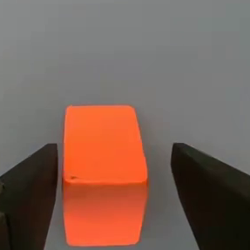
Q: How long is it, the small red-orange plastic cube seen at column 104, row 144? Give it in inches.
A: 2.0 in
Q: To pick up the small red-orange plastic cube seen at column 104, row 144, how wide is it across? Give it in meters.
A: 0.027 m
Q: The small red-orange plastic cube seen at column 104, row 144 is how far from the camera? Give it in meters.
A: 0.098 m
